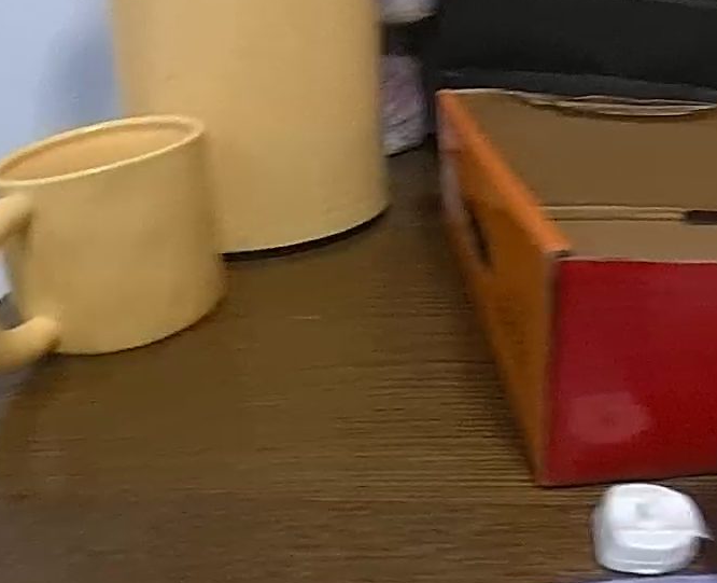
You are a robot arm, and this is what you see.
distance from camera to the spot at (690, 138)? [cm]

About 40.1cm.

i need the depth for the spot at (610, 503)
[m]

Somewhere near 0.196m.

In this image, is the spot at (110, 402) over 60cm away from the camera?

no

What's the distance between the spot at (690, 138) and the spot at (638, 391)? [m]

That's roughly 0.249m.

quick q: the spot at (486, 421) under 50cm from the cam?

yes

